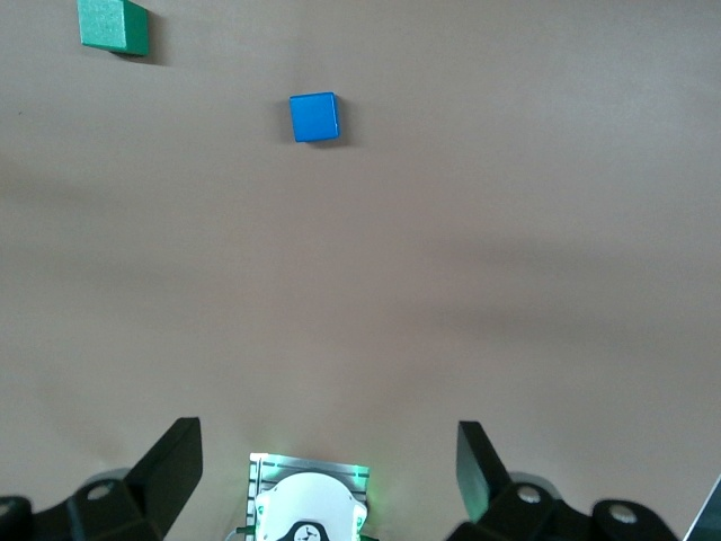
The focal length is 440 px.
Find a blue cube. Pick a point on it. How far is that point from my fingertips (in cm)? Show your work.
Where the fingertips would meet: at (334, 431), depth ≈ 16.4 cm
Blue cube: at (313, 112), depth ≈ 48.5 cm
Ahead = object depth - fingertip depth = 48.5 - 16.4 = 32.1 cm
Right of the fingertips ≈ -4.4 cm
Down from the fingertips ≈ -23.8 cm
Distance = √(ahead² + right² + down²) = √(32.1² + (-4.4)² + (-23.8)²) = 40.2 cm
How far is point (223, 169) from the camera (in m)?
0.556
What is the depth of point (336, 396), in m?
0.669
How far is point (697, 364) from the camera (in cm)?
64.5
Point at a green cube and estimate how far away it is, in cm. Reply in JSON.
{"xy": [114, 25], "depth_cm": 45.5}
